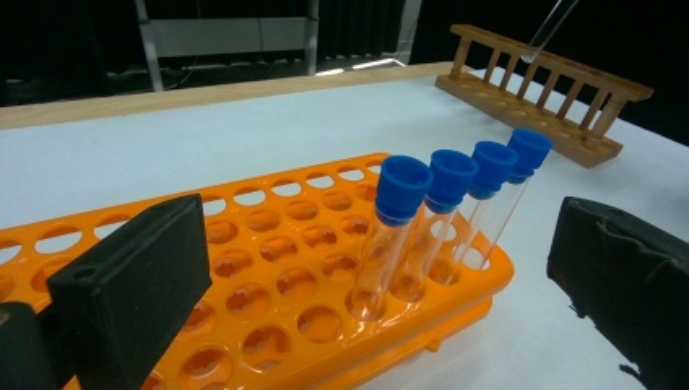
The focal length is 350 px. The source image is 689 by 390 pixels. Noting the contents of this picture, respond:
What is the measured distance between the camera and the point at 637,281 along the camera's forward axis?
6.3 cm

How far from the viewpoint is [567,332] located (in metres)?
0.21

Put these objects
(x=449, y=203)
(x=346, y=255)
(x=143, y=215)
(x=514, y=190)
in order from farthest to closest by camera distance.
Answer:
(x=346, y=255)
(x=514, y=190)
(x=449, y=203)
(x=143, y=215)

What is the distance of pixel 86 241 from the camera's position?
0.16 metres

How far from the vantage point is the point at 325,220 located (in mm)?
194

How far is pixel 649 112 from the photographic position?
0.82m

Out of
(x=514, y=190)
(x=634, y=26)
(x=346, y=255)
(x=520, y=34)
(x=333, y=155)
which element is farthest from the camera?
(x=520, y=34)

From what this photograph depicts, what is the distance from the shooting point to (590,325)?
0.22 metres

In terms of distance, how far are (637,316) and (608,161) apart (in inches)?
16.45

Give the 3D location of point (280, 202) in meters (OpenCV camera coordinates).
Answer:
(-0.036, 0.004, 0.200)

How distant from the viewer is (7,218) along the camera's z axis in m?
0.23

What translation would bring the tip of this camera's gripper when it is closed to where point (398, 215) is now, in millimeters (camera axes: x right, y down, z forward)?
(8, -1, 0)

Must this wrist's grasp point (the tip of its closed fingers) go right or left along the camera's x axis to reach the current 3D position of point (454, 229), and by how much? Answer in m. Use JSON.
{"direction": "right", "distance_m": 0.039}

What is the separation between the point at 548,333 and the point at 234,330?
0.18 m

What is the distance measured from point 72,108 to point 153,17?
1.54m

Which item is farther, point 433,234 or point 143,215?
point 433,234

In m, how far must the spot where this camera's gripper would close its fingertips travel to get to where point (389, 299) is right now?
0.06

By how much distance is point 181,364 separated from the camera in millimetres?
125

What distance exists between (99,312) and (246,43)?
72.31 inches

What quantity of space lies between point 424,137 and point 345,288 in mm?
269

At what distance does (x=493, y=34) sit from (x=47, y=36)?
1652 mm

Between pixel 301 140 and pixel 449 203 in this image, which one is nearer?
pixel 449 203

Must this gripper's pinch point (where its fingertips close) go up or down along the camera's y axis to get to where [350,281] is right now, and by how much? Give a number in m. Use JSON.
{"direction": "down", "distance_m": 0.032}

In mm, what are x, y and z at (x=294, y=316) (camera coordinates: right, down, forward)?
(-20, 49, 145)

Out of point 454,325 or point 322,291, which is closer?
point 322,291

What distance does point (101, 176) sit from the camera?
0.902 feet

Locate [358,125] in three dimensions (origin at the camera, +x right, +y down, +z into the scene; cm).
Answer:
(1.5, -7.8, 39.3)
